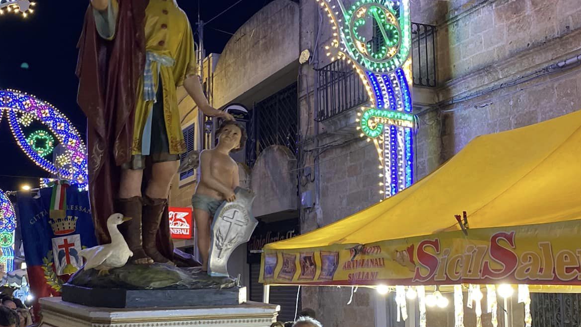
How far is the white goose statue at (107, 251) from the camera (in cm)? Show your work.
Edges: (113, 213), (113, 268)
Real span: about 23.3 cm
Span in the image = 268 - 213 = 55 px
Focal length: about 670 px
Distance = focal length * real span / span in the image = 670 * 23.3 / 55 = 283.8 cm
